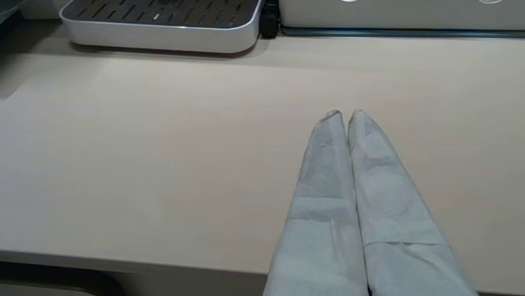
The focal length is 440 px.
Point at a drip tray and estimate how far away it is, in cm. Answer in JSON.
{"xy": [167, 15], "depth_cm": 42.6}
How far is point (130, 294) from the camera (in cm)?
30.8
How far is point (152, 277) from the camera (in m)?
0.283
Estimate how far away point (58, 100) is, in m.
0.376
